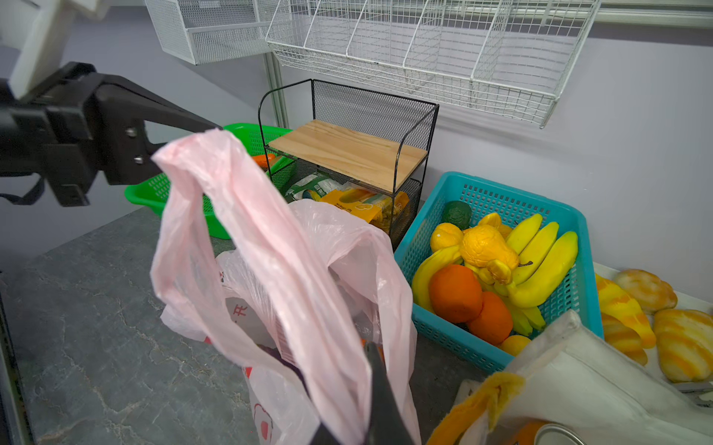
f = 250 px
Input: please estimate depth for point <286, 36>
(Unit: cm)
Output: 63.5
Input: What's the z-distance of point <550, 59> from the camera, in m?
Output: 0.407
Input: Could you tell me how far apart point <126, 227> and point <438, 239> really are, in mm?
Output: 692
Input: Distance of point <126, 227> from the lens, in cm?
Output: 57.1
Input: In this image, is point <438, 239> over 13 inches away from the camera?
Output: Yes
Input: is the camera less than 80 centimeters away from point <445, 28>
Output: Yes
